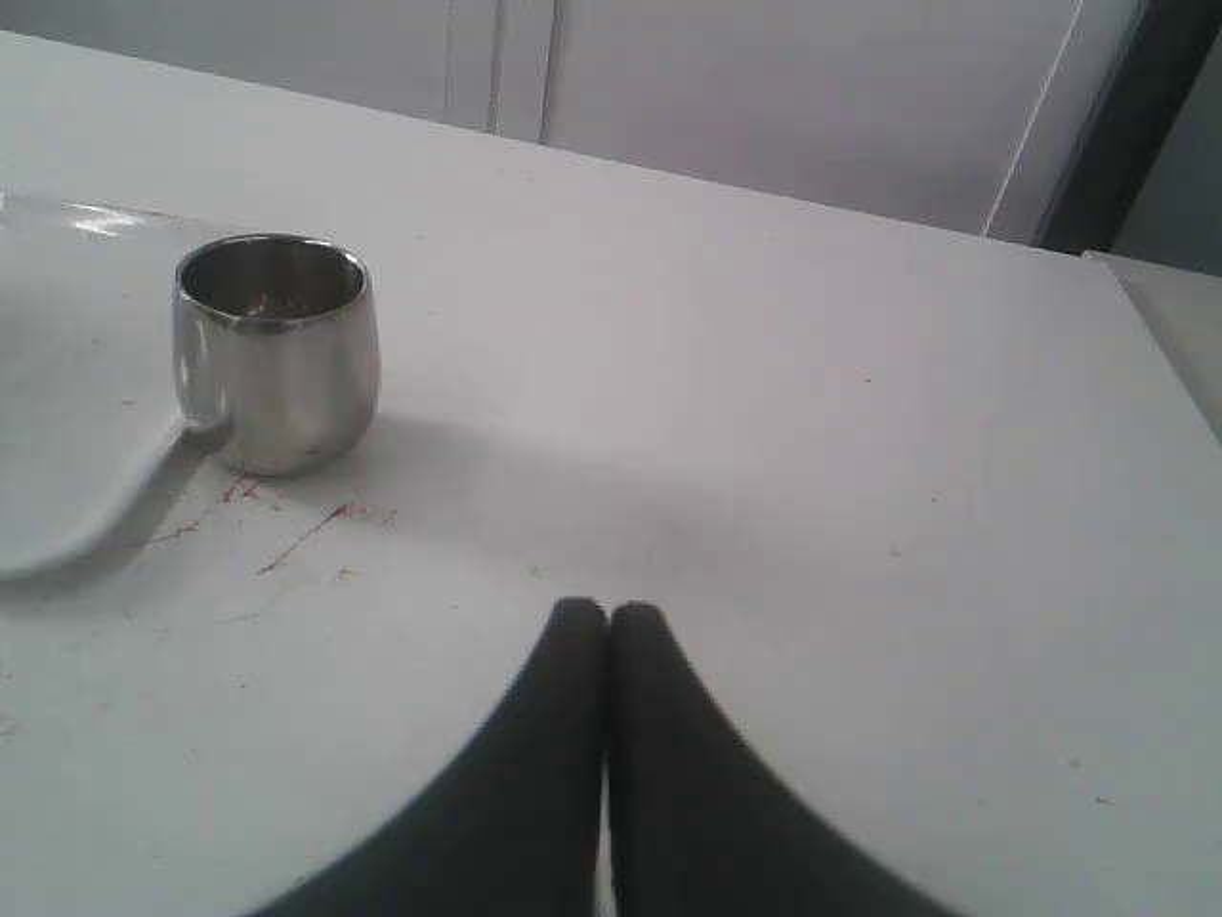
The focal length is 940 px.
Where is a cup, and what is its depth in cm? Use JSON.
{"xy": [275, 354], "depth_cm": 34.7}
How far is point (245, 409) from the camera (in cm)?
36.0
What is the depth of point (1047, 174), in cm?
103.9
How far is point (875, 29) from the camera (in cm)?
98.4
